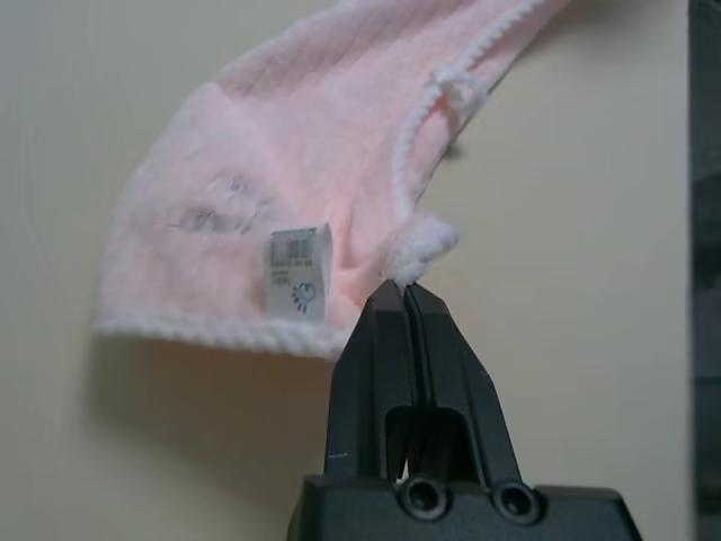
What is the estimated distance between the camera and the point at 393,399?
95 millimetres

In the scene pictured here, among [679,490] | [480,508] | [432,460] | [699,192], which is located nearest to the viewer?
[480,508]

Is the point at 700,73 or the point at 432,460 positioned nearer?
the point at 432,460

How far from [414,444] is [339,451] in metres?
0.023

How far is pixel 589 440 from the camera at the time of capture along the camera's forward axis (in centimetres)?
16.5

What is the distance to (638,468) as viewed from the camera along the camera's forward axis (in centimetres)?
15.7

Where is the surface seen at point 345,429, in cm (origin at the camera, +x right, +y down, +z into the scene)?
(-0.3, 3.2, 9.0)

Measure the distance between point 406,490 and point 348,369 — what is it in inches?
1.65

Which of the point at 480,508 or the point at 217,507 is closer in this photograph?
the point at 480,508

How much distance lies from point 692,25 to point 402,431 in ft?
1.086

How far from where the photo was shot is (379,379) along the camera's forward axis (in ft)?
0.326

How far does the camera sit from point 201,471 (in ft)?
0.610

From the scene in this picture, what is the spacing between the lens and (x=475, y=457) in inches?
3.36

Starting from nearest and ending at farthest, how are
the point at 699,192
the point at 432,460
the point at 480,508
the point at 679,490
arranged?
1. the point at 480,508
2. the point at 432,460
3. the point at 679,490
4. the point at 699,192

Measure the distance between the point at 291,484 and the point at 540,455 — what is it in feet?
0.319

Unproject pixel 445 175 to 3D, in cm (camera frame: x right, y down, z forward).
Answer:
(4.8, -5.6, 25.5)

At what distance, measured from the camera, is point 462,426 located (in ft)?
0.302

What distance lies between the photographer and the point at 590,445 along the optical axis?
6.47 inches

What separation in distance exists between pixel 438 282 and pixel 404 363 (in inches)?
4.63

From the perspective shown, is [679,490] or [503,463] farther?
[679,490]

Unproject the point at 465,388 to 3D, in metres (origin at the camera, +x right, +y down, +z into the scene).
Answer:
(0.023, 0.026, 0.099)

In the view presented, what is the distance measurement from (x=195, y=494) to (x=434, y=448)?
0.424ft

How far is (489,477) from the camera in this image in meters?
0.082
